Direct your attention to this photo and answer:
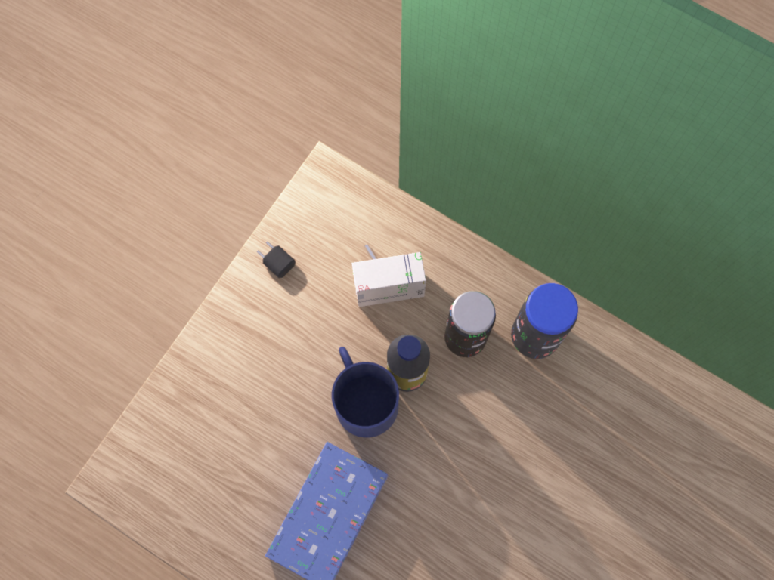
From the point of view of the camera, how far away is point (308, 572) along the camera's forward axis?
4.006 feet

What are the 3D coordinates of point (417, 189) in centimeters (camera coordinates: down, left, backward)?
(-22.7, -6.9, -211.5)

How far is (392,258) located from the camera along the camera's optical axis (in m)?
1.299

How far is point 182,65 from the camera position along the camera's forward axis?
248.8 centimetres

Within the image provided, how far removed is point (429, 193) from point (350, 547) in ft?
3.378

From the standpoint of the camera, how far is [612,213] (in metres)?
1.668

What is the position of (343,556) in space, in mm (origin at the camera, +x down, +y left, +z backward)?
(349, 57, -1227)

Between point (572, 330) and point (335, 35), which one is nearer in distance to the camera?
point (572, 330)

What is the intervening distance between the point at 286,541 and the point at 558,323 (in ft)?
1.493

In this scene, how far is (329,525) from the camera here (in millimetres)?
1238

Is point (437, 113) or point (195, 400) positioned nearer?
point (195, 400)

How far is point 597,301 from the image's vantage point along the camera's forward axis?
207.6cm

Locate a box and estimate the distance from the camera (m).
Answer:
(389,279), 1.290 m

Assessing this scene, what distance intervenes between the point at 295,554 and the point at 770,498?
650 millimetres

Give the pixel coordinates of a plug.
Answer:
(277, 260)

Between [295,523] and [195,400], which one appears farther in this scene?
[195,400]

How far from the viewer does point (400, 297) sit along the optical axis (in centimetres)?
135.3

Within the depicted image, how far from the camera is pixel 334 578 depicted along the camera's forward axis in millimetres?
1244

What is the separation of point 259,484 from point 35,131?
4.991ft
